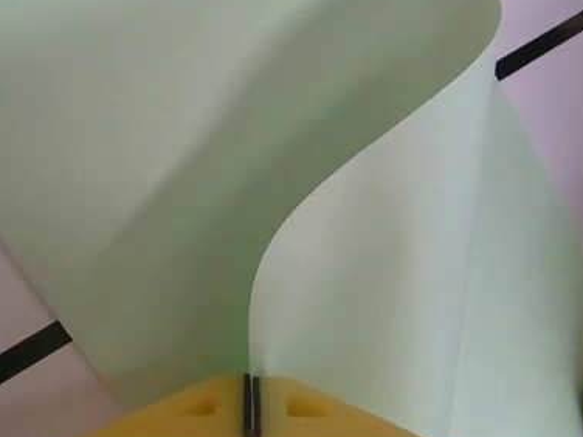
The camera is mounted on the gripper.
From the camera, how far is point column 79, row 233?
93 millimeters

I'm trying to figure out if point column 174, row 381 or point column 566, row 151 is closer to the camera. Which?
point column 174, row 381

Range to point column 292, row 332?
102 millimeters

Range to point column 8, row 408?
89 millimeters

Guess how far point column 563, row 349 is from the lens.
138 millimeters

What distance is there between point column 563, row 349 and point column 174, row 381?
86 millimeters

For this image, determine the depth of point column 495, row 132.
128 millimeters

